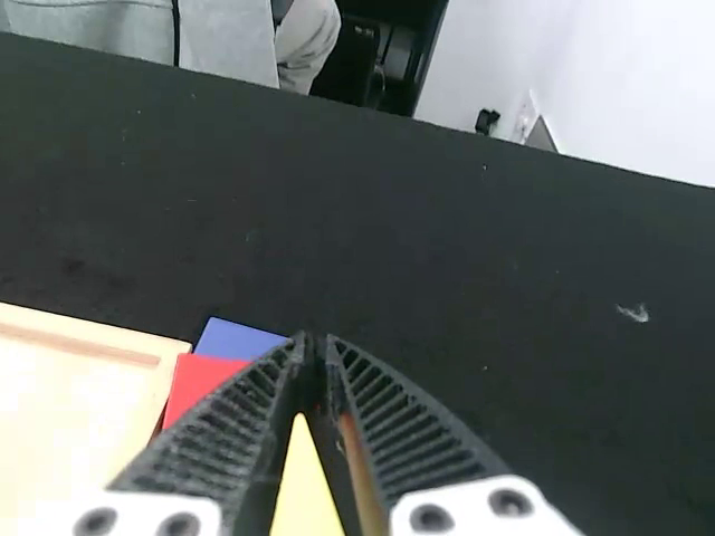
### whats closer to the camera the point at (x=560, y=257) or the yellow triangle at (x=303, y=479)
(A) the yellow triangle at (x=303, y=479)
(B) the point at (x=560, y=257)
(A)

